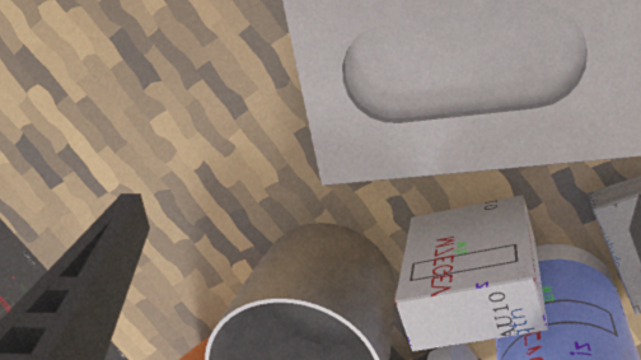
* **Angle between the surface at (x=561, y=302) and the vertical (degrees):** 0 degrees
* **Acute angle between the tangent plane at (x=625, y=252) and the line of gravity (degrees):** 90 degrees
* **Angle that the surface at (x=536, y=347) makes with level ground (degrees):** 90 degrees
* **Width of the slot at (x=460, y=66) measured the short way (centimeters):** 4.5 cm
